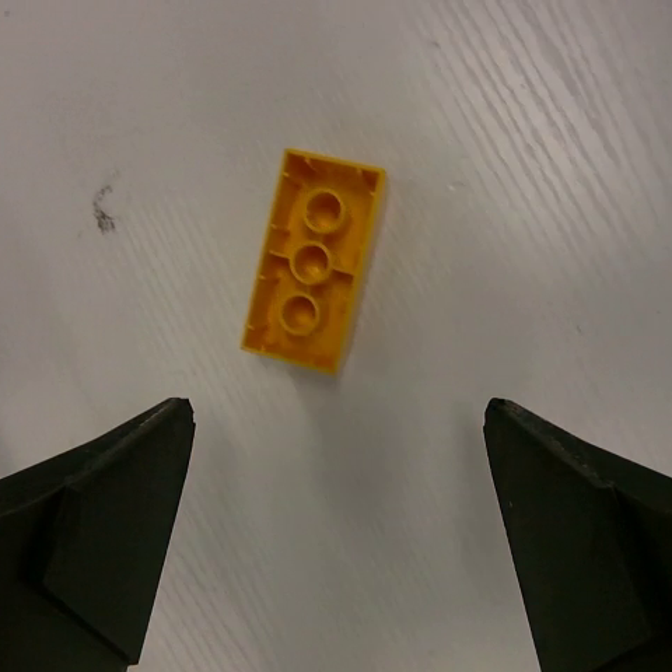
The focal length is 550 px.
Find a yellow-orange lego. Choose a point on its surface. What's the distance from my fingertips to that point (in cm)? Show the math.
Where the fingertips would meet: pixel (335, 411), depth ≈ 14.9 cm
Yellow-orange lego: pixel (314, 259), depth ≈ 17.0 cm
Forward = object depth − fingertip depth = 17.0 − 14.9 = 2.1 cm
Right of the fingertips ≈ -0.7 cm
Down from the fingertips ≈ -4.4 cm
Total distance = √(forward² + right² + down²) = √(2.1² + (-0.7)² + (-4.4)²) = 4.9 cm
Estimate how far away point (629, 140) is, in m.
0.168
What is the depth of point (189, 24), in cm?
18.8
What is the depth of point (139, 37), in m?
0.192
